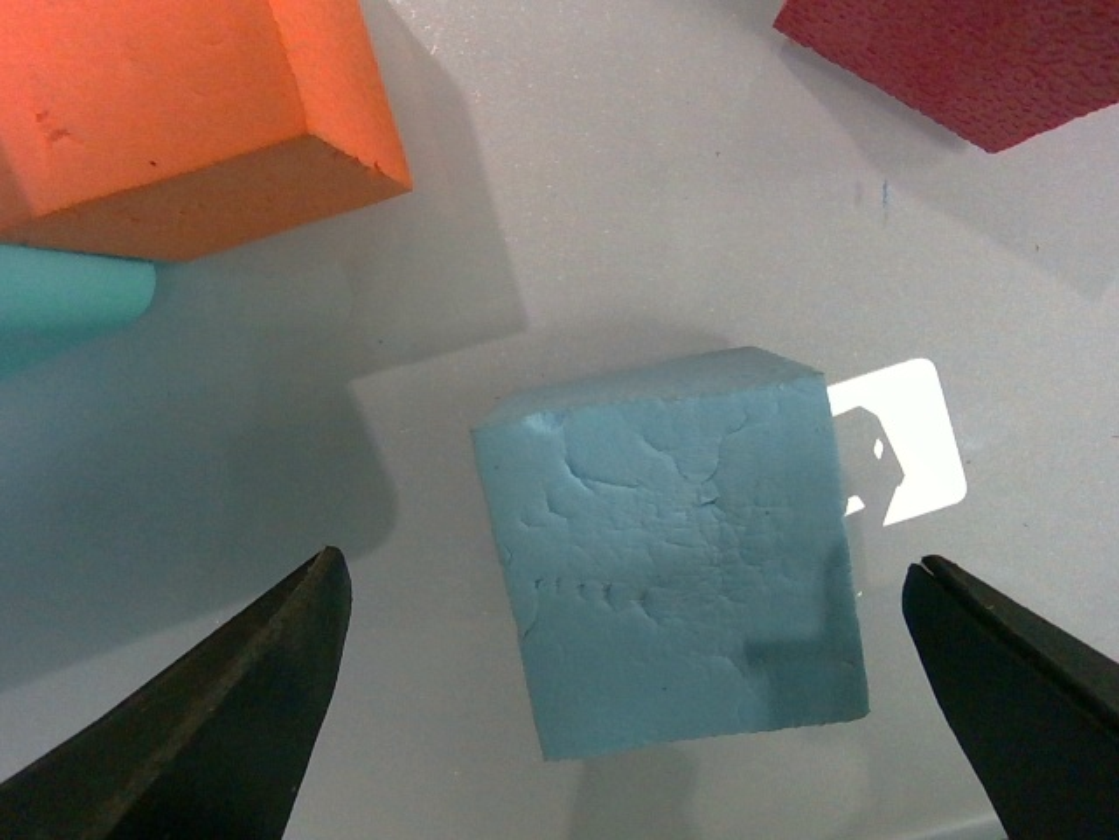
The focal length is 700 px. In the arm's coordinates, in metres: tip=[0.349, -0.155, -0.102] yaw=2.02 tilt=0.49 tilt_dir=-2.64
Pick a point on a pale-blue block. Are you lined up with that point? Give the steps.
Pale-blue block: at (672, 559)
Going straight down, the gripper lands at: (615, 562)
Offset right in the picture ≈ 0.009 m
Offset up in the picture ≈ 0.001 m
Picture right, in the arm's axes = (cos(yaw), sin(yaw)) = (cos(2.02), sin(2.02)) = (-0.434, 0.901)
Picture up, in the arm's axes = (-sin(yaw), cos(yaw)) = (-0.901, -0.434)
Move = offset right × picture right + offset up × picture up = 0.009 × (-0.434, 0.901) + 0.001 × (-0.901, -0.434) = (-0.005, 0.008) m
New position = tip + move = (0.349, -0.155) + (-0.005, 0.008) = (0.344, -0.147) m
Distance to move = √((-0.005)² + 0.008²) = 0.009 m
Lined up (within 0.02 m)? 0.009 < 0.02, so yes
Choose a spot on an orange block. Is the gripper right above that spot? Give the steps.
Orange block: at (173, 104)
Going straight down, the gripper lands at: (615, 562)
Offset right in the picture ≈ -0.072 m
Offset up in the picture ≈ 0.071 m
Picture right, in the arm's axes = (cos(yaw), sin(yaw)) = (cos(2.02), sin(2.02)) = (-0.434, 0.901)
Picture up, in the arm's axes = (-sin(yaw), cos(yaw)) = (-0.901, -0.434)
Move = offset right × picture right + offset up × picture up = -0.072 × (-0.434, 0.901) + 0.071 × (-0.901, -0.434) = (-0.033, -0.096) m
New position = tip + move = (0.349, -0.155) + (-0.033, -0.096) = (0.316, -0.251) m
Distance to move = √((-0.033)² + (-0.096)²) = 0.102 m
Lined up (within 0.02 m)? 0.102 ≥ 0.02, so no
